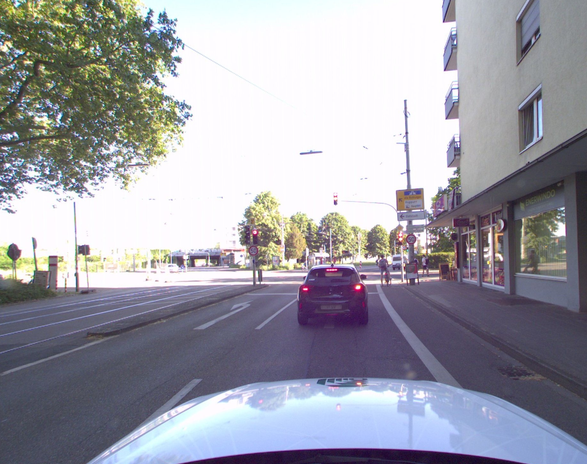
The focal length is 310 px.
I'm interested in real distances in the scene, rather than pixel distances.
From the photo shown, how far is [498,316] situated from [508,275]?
430 centimetres

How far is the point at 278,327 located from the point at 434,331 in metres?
3.49

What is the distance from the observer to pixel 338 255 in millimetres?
75387

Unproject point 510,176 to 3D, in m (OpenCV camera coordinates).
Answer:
(5.00, -1.27, 6.58)

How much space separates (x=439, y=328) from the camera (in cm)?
622

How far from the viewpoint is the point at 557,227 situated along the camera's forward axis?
8.05 meters

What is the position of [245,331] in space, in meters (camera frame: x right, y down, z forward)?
(-0.99, 2.15, 6.79)

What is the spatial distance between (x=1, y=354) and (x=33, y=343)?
569mm

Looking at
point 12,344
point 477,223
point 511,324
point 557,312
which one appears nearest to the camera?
point 511,324

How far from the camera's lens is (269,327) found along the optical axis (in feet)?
23.2

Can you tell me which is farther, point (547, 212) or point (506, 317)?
point (547, 212)

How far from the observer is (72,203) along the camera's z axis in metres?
21.8

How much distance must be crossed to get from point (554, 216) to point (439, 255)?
27678 mm

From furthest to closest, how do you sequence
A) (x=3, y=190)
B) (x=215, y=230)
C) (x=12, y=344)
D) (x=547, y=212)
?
(x=215, y=230) > (x=3, y=190) > (x=547, y=212) > (x=12, y=344)

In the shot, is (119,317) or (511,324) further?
(119,317)

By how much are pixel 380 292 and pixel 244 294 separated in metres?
6.26

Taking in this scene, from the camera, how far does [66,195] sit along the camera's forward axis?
26633 millimetres

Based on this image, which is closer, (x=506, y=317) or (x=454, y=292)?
(x=506, y=317)

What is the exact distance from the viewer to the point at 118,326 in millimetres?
7316

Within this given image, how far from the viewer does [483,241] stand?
1249 cm

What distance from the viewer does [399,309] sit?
8.89 meters

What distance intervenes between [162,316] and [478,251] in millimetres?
12337

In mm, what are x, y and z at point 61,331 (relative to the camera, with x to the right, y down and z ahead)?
(-5208, 2286, 7737)
